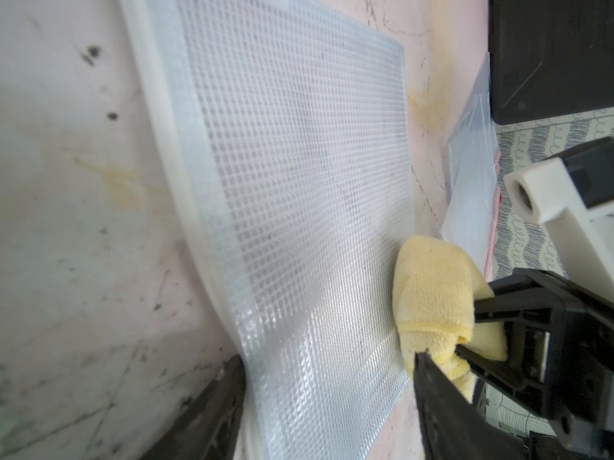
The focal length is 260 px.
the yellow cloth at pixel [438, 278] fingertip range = 0.09 meters
